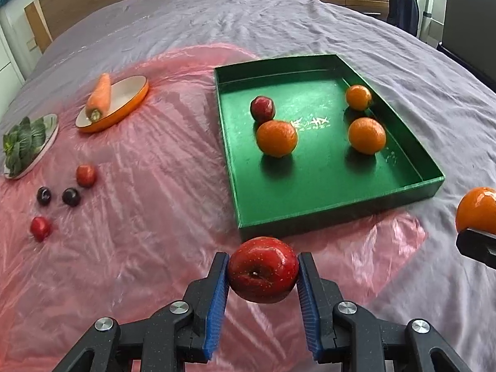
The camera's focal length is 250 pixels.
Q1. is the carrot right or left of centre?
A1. Left

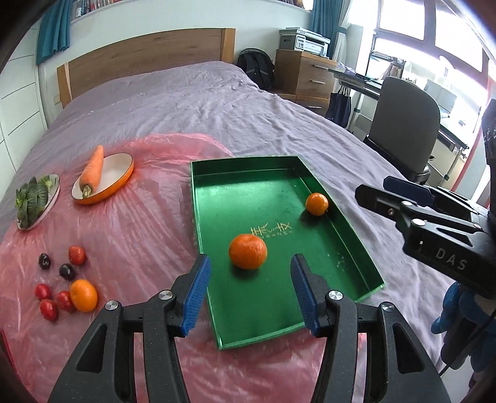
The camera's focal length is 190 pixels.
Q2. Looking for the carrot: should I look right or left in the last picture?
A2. Left

